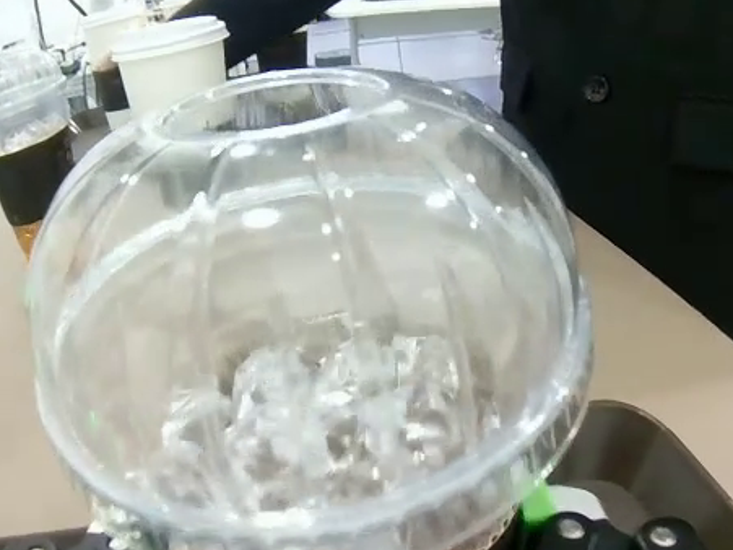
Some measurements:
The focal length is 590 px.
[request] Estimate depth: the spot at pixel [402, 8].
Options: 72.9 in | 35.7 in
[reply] 72.9 in
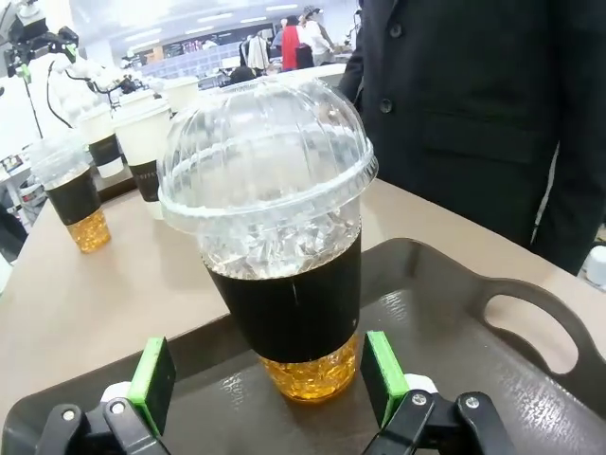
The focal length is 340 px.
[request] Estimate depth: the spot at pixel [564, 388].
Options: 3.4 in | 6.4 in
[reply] 6.4 in
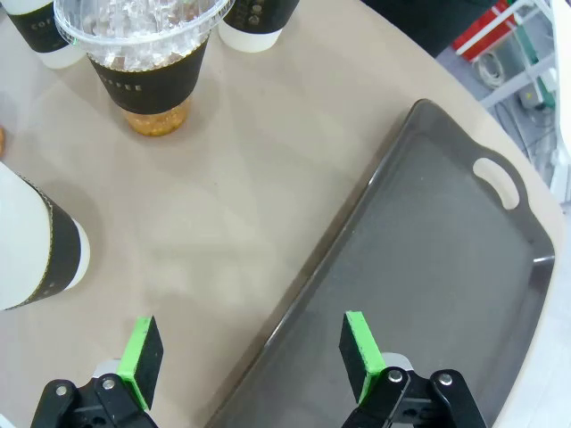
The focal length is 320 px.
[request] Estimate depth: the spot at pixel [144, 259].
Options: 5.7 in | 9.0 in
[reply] 9.0 in
